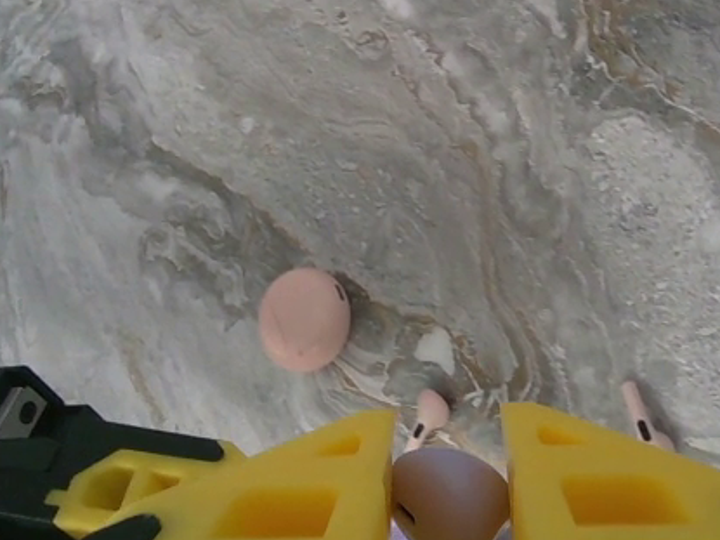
Would taping a card over the left half of the image leave the pale pink earbud at x=642, y=410 mostly uncovered?
A: no
B: yes
-> B: yes
If this photo were rotated 90 degrees counterclockwise, would the pale pink earbud at x=642, y=410 end up nearer the bottom or top?
A: top
B: bottom
-> A: top
